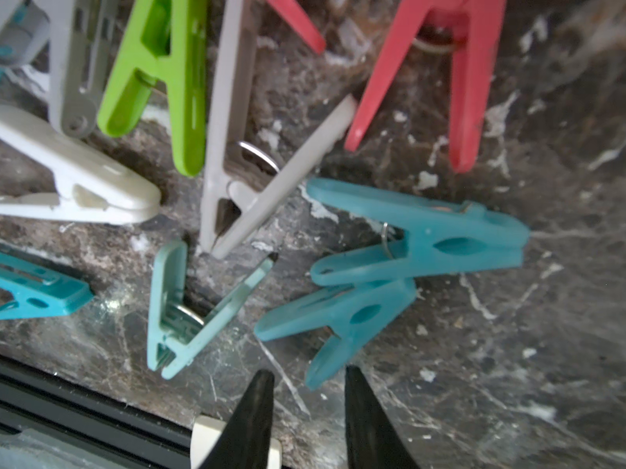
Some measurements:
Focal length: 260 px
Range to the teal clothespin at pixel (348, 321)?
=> I'd estimate 83 mm.
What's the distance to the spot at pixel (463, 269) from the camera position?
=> About 70 mm from the camera.
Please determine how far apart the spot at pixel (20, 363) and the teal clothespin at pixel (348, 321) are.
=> I get 206 mm.
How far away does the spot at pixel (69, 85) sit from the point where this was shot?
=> About 71 mm.
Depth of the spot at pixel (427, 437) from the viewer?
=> The spot at pixel (427, 437) sits about 112 mm away.
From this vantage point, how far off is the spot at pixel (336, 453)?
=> Its depth is about 128 mm.
